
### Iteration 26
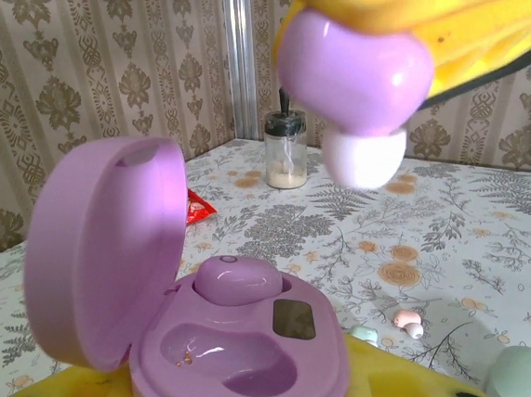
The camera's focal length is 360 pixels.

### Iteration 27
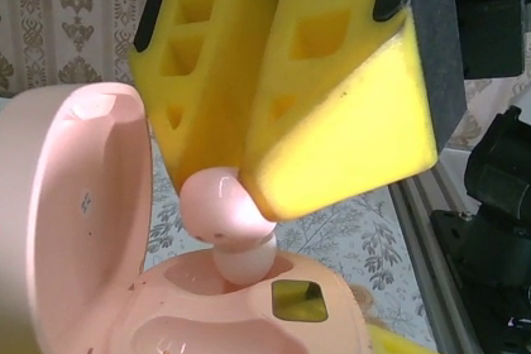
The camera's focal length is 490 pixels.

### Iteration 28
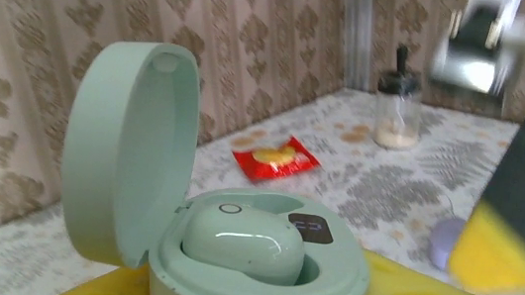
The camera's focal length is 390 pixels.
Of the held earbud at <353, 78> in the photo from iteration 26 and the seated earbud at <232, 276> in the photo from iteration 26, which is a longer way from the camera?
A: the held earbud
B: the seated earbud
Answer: B
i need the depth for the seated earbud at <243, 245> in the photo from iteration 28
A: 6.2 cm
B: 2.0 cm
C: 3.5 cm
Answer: A
